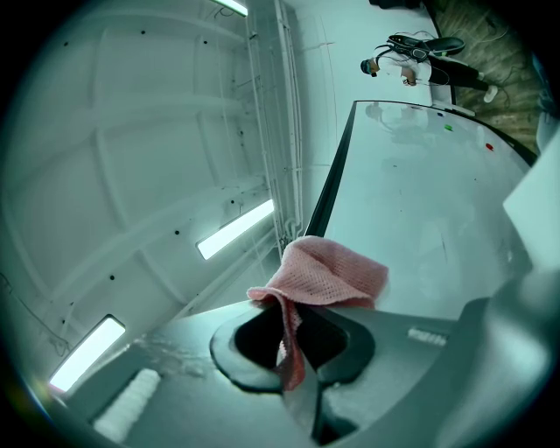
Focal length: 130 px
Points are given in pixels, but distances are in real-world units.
point (234, 211) to point (201, 227) straight line: 0.7 m.
dist point (310, 139) to point (285, 165): 0.7 m.
deeper object, point (172, 199) vs point (237, 192): Point (237, 192).
point (197, 308) depth value: 1.7 m.
further back: point (201, 227) or point (234, 211): Point (234, 211).
camera range to point (285, 165): 2.5 m.
depth at point (310, 139): 2.2 m.
